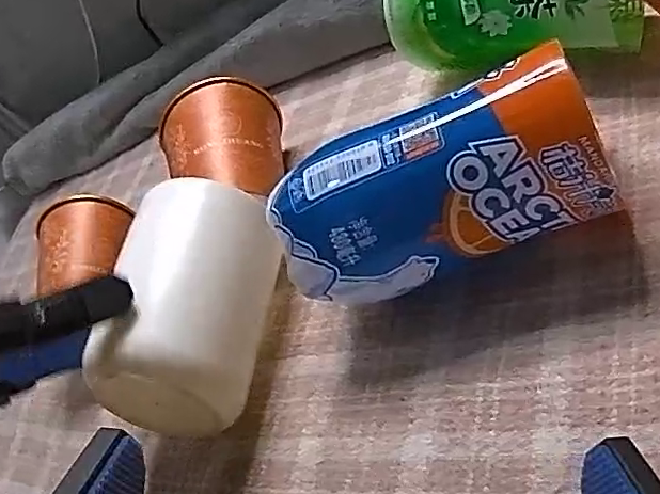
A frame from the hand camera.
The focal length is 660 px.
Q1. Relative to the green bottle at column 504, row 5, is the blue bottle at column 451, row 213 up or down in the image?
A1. down

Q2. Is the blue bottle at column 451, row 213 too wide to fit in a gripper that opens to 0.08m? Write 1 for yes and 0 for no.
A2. 0

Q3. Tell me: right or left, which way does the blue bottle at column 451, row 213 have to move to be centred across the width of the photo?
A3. left

